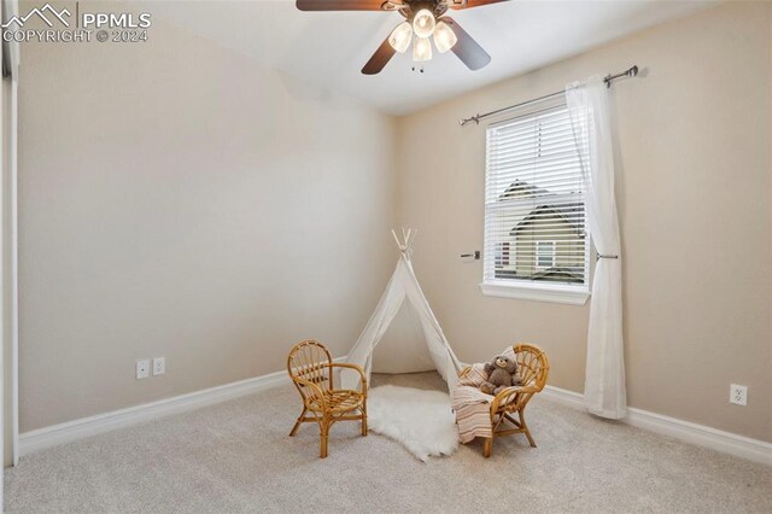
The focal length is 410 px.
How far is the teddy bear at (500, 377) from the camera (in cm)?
266.0
